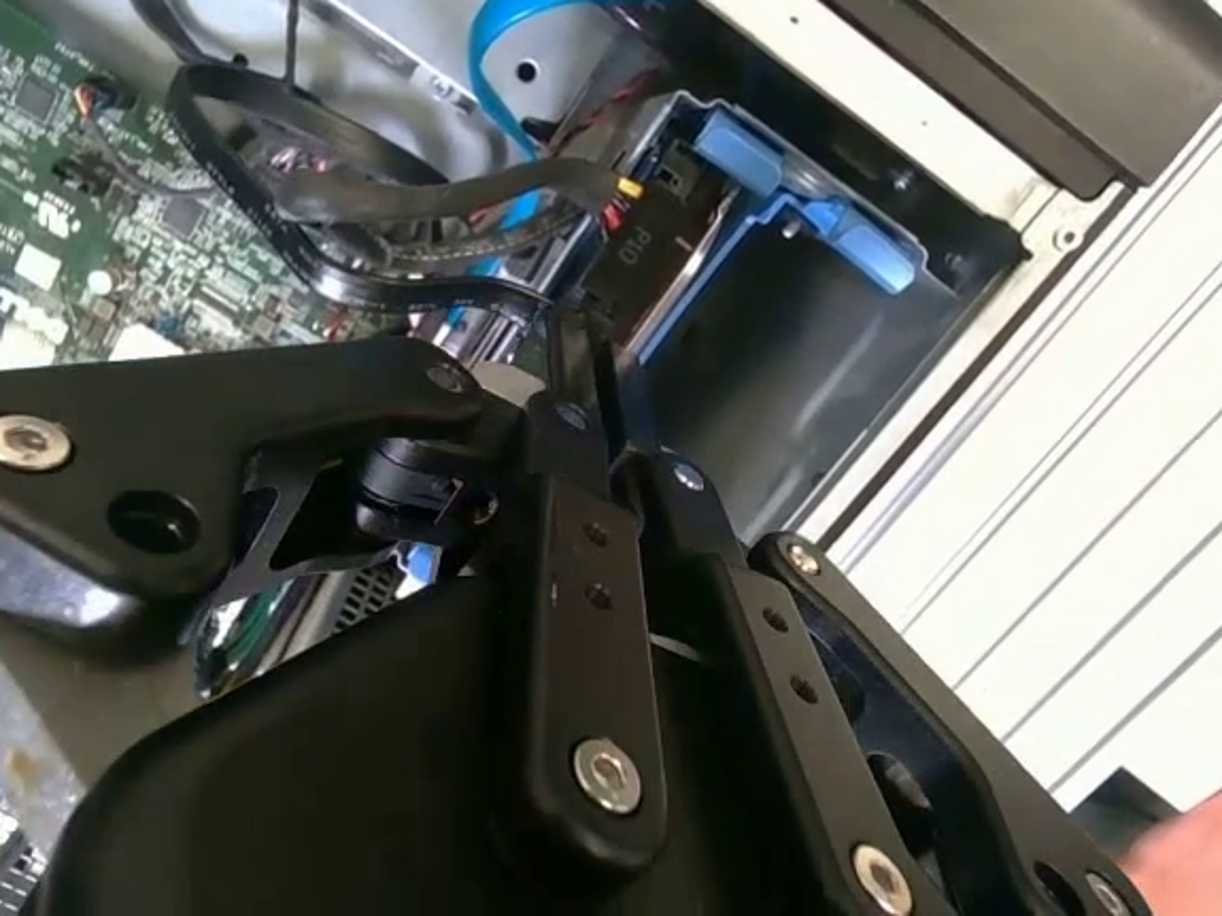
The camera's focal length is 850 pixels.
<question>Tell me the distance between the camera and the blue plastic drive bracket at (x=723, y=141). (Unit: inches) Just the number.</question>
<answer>6</answer>
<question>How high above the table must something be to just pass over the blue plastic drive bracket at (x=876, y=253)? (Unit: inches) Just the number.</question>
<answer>6</answer>
